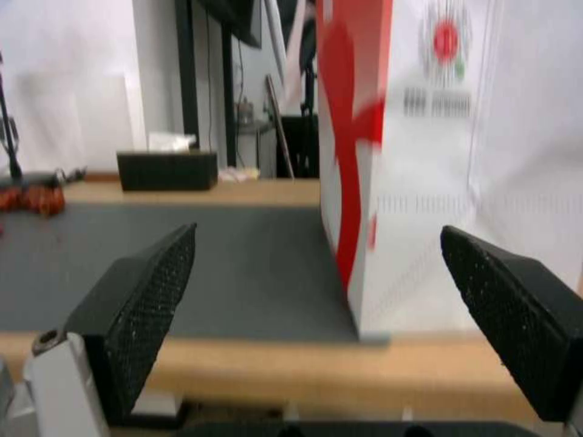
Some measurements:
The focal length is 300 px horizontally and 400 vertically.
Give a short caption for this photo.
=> Gripper facing a tall printed package on a table
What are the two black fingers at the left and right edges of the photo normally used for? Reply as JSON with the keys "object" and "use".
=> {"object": "gripper fingers", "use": "grasping and holding objects"}
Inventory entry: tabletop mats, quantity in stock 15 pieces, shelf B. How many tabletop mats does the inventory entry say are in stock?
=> 15 pieces
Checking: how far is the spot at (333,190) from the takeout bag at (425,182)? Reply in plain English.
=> Straight-line distance, the spot at (333,190) to the takeout bag at (425,182): 11.5 centimetres.
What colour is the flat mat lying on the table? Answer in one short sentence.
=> The mat is dark grey.
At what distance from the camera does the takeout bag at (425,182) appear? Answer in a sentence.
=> Along the camera's viewing axis, the takeout bag at (425,182) is 23.6 centimetres out.
